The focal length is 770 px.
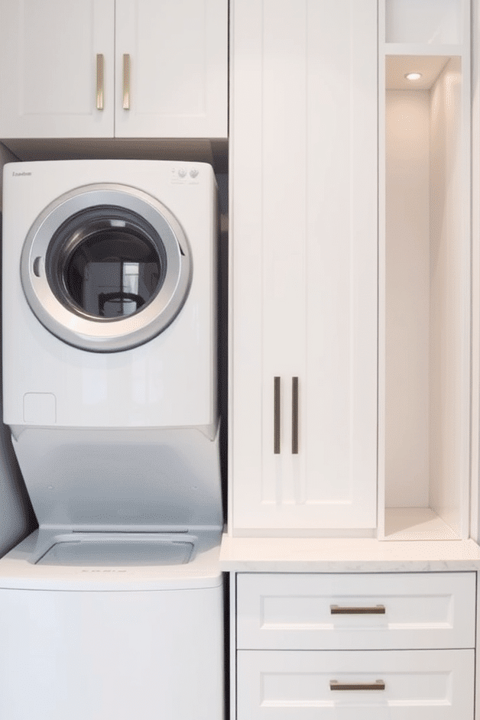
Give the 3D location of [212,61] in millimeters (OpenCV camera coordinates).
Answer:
(-76, -822, 2143)

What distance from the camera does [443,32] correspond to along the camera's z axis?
219cm

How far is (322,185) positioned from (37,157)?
89cm

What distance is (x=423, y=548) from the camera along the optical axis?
2.05 metres

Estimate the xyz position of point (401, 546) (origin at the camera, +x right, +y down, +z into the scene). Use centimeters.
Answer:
(44, 51, 206)

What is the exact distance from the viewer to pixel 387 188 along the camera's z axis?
8.30 ft

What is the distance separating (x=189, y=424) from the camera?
1.97 metres

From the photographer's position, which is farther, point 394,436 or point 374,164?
point 394,436

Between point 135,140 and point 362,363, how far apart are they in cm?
89

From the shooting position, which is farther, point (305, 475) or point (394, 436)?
point (394, 436)

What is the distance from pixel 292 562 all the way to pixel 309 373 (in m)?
0.52

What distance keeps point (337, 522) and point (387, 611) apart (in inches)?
11.1

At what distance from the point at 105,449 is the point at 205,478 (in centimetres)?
30

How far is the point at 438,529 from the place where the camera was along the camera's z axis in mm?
2232

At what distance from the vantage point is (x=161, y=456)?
2124 mm

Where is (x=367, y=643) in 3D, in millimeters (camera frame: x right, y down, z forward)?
(331, 739, 1961)

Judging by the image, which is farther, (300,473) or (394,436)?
(394,436)

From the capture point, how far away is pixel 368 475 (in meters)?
2.13

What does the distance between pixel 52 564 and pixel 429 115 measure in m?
1.81

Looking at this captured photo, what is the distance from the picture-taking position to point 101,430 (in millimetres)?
2031

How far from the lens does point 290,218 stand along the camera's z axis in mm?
2132
